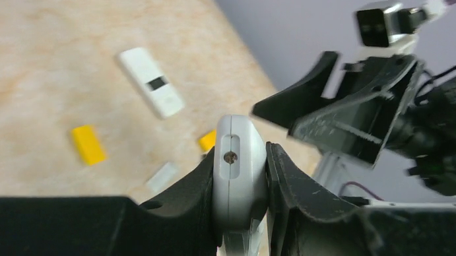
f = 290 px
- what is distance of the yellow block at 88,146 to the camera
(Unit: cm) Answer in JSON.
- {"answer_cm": 37}
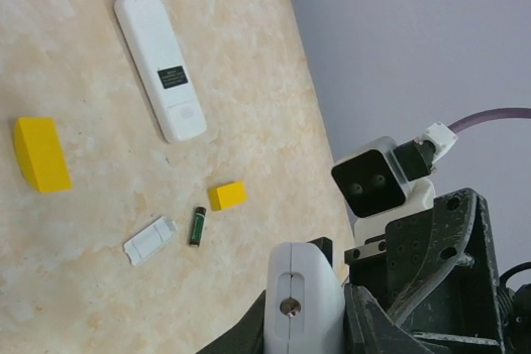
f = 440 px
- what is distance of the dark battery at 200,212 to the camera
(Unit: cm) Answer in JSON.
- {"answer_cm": 46}
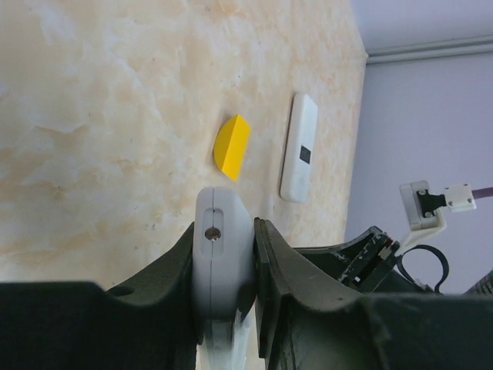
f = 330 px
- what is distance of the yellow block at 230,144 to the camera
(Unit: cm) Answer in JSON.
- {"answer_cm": 28}
